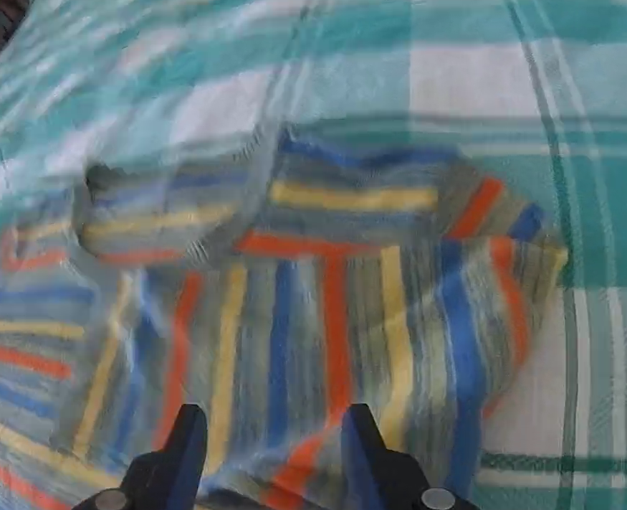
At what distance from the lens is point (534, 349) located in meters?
0.152

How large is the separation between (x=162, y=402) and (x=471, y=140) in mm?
198

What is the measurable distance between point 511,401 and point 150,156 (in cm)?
27.4

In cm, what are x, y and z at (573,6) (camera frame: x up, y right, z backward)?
(18.6, 19.3, -24.5)

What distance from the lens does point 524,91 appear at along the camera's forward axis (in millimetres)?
217

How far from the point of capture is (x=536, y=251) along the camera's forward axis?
166 millimetres

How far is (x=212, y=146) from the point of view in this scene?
27.3cm

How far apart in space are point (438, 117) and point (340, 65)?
0.089 meters

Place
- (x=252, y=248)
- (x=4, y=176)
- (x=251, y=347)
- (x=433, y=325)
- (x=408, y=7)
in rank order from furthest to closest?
(x=4, y=176), (x=408, y=7), (x=252, y=248), (x=251, y=347), (x=433, y=325)

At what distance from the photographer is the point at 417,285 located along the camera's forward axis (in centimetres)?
17.4

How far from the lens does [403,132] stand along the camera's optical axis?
0.740 ft

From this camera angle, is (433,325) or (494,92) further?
(494,92)

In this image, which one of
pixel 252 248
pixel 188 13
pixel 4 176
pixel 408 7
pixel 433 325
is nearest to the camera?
pixel 433 325

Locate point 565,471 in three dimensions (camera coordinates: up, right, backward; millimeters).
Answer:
(-73, 92, -125)

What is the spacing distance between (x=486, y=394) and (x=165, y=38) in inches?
18.93

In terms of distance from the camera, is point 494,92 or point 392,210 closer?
point 392,210

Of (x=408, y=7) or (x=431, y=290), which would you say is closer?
(x=431, y=290)

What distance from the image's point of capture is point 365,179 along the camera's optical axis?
8.20 inches

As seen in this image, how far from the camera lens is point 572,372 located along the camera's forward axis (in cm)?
14.4

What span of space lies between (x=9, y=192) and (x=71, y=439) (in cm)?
31.8

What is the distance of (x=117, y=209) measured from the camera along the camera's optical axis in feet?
0.905

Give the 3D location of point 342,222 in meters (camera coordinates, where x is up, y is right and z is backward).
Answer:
(0.015, 0.013, -0.203)

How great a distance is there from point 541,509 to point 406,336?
8.4cm
